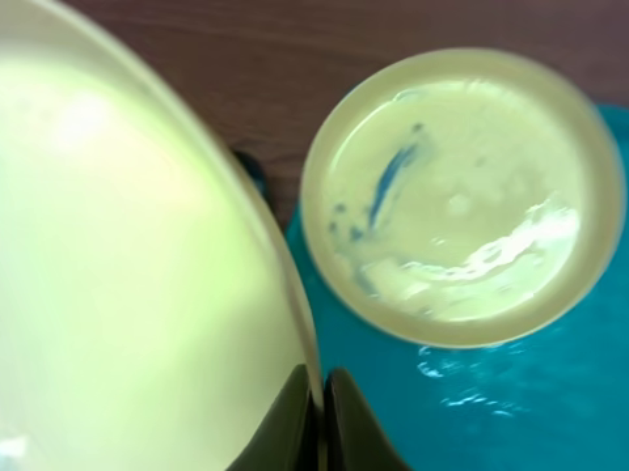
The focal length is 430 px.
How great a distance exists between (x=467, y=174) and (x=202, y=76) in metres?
0.225

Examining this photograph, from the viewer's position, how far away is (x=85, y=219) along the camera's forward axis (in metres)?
0.099

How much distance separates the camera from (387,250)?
278mm

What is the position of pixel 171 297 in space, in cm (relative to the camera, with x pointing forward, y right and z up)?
(9.8, -3.3, -1.4)

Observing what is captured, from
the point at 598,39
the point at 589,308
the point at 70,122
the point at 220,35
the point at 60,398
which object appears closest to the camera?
the point at 70,122

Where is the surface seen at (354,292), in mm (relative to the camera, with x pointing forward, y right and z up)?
(270, 26, -36)

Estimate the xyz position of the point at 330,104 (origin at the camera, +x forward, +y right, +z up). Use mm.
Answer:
(322, 13, 100)

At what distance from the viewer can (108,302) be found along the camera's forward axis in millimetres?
103

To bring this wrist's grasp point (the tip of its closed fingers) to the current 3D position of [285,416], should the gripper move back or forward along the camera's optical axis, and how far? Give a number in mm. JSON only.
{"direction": "back", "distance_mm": 26}

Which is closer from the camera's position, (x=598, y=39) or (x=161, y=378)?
(x=161, y=378)

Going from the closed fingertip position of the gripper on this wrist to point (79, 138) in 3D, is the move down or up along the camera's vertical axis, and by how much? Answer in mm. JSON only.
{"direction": "up", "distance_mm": 56}

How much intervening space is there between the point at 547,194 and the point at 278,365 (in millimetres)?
235

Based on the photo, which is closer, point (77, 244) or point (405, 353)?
point (77, 244)

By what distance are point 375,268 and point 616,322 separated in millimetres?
145

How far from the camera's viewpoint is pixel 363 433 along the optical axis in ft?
0.207

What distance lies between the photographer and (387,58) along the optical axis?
1.066ft

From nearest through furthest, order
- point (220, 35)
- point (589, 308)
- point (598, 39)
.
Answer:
1. point (589, 308)
2. point (598, 39)
3. point (220, 35)

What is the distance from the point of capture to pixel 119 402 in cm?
11.2

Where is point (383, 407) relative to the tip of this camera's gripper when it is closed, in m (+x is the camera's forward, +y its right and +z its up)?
(0.161, 0.041, -0.070)

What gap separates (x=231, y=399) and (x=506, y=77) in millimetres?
265

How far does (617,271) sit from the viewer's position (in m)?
0.253

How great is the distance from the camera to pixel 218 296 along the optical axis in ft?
0.313

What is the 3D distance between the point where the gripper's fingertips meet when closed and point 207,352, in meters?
0.027

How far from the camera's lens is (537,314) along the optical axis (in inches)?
9.71

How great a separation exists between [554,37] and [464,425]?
10.91 inches

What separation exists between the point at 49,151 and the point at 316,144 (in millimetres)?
204

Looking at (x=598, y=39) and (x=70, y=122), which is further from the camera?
(x=598, y=39)
